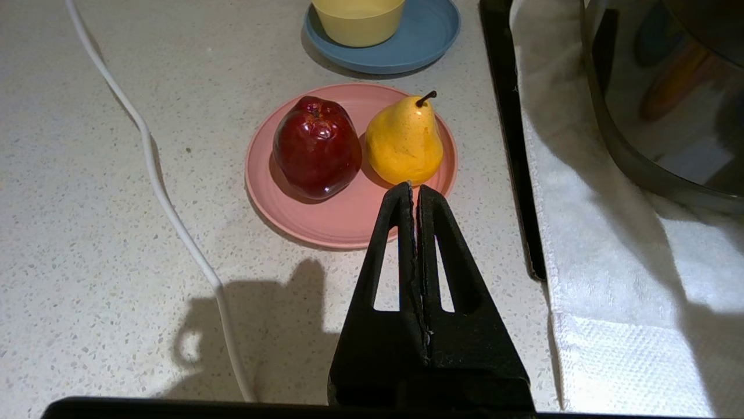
<question>Would you mind estimating how wide the dark red apple seen at 316,140 is?</question>
<answer>~6.6 centimetres</answer>
